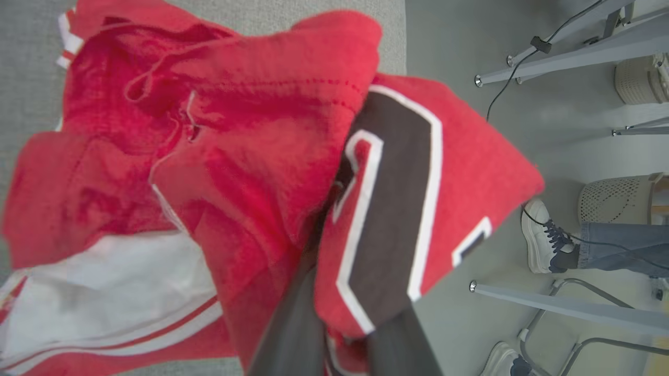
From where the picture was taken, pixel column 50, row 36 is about 11.9cm away.
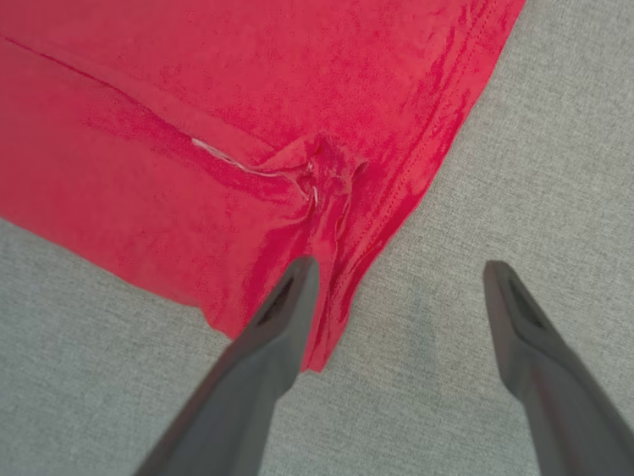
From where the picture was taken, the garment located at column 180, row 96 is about 19.1cm away.
